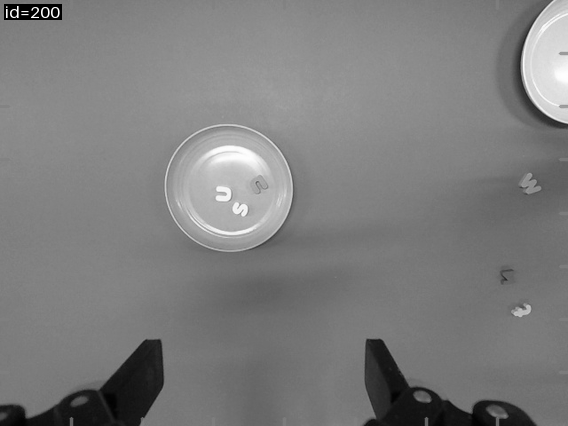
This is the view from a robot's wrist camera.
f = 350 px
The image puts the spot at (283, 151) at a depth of 547 millimetres.
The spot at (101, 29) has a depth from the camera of 511 millimetres.
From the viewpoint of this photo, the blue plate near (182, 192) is 543 millimetres away.
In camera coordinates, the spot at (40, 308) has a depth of 583 millimetres.
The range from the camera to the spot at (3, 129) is 533 millimetres.
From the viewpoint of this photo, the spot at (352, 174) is 554 millimetres away.
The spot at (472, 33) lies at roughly 522 millimetres from the camera.
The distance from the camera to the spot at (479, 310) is 598 millimetres.
